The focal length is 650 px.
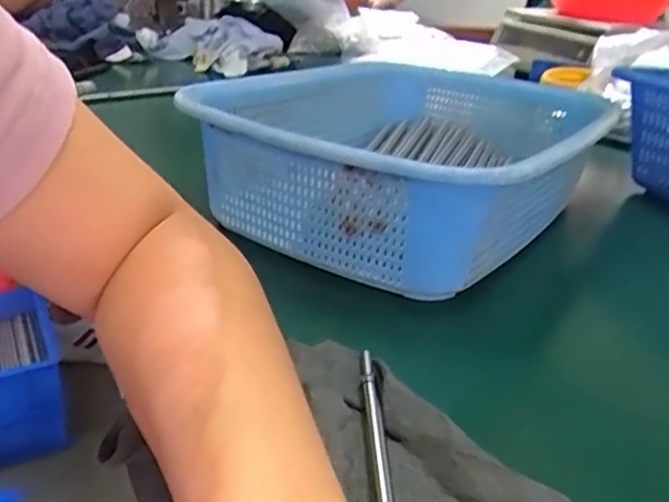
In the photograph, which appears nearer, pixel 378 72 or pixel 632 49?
pixel 378 72

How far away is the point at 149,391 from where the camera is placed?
0.227 m

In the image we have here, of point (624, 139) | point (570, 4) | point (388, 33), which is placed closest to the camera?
point (624, 139)

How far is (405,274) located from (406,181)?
0.219 feet

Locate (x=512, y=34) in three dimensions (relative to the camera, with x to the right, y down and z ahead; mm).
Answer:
(287, -350, 1053)

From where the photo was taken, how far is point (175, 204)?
0.978ft

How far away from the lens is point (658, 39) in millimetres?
766

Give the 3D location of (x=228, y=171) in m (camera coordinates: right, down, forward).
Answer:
(-0.067, -0.050, 0.411)

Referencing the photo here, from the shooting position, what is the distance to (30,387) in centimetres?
109.9

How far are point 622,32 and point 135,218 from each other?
74.5 cm

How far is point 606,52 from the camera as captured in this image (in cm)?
79.5

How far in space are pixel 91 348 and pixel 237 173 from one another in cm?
109.6

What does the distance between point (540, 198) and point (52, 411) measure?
1.003 m

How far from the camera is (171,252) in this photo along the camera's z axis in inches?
10.65

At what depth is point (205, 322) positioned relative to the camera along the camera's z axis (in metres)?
0.242

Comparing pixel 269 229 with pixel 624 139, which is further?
pixel 624 139

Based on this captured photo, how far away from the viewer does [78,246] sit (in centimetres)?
26.6

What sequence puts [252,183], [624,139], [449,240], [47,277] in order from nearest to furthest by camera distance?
[47,277]
[449,240]
[252,183]
[624,139]

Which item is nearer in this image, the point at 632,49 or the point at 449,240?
the point at 449,240

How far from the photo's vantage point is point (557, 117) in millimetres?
548

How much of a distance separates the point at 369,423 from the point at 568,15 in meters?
0.784

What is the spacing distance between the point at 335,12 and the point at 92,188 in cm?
89.0

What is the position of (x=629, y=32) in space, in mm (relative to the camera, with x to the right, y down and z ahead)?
(365, -270, 805)
